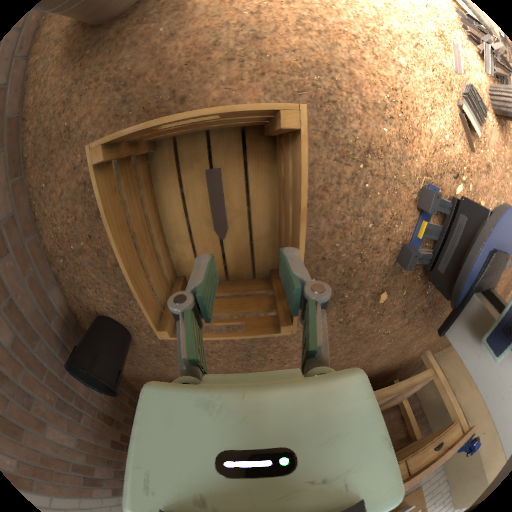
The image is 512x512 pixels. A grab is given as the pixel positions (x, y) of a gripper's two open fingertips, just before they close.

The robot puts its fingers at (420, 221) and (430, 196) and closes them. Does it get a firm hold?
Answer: No

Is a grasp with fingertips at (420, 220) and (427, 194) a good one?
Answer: No

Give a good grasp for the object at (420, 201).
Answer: [[424, 212], [431, 186]]

